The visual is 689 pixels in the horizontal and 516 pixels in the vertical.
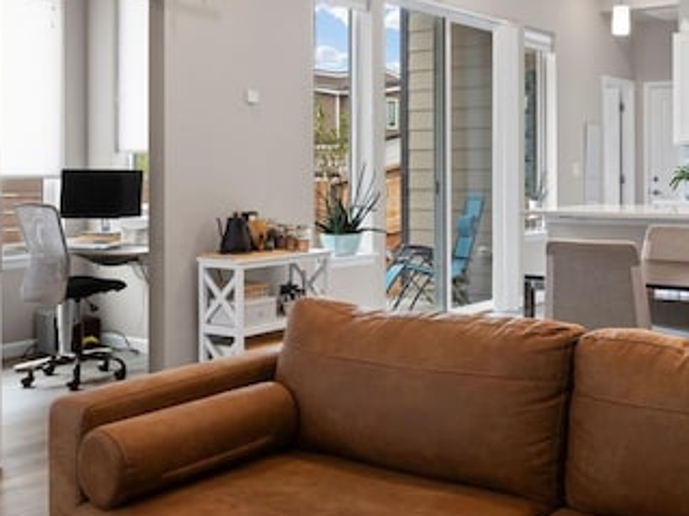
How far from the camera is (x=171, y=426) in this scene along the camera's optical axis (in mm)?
2240

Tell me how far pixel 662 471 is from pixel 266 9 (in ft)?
12.8

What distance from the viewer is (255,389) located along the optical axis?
247 centimetres

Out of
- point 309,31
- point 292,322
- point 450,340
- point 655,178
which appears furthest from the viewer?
point 655,178

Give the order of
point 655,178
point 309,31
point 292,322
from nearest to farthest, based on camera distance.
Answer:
1. point 292,322
2. point 309,31
3. point 655,178

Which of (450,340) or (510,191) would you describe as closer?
(450,340)

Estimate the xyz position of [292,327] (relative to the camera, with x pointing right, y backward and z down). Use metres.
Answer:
(-0.14, -2.61, 0.19)

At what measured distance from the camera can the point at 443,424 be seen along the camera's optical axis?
84.9 inches

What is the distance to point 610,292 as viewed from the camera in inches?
131

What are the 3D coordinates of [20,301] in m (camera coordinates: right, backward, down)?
(-2.13, -6.42, 0.27)

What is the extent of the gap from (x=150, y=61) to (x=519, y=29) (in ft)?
12.8

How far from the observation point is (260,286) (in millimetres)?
4848

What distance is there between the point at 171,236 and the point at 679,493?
3.36m

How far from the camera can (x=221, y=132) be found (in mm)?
4908

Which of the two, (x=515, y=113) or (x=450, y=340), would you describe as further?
(x=515, y=113)

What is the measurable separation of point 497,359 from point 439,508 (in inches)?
14.1

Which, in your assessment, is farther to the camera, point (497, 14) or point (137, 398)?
point (497, 14)

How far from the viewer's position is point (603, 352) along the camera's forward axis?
1.98 meters

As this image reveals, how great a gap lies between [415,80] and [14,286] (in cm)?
325

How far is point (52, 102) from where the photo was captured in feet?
21.8

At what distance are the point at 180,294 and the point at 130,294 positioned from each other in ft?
6.22

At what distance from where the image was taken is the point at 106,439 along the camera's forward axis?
2148 mm

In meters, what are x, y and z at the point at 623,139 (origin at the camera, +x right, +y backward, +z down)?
(3.00, -9.36, -1.28)
